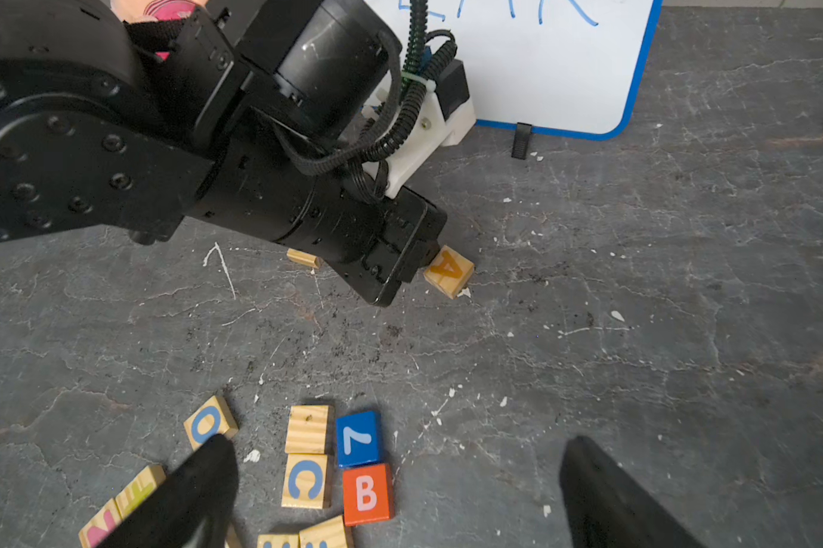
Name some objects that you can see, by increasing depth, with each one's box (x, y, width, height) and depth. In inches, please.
- wooden letter block: [342, 463, 52, 64]; 10.2 in
- wooden letter block: [281, 454, 48, 55]; 10.7 in
- blue number block: [336, 412, 46, 57]; 10.9 in
- wooden letter block: [285, 405, 46, 49]; 11.3 in
- wooden letter block: [184, 395, 54, 55]; 12.0 in

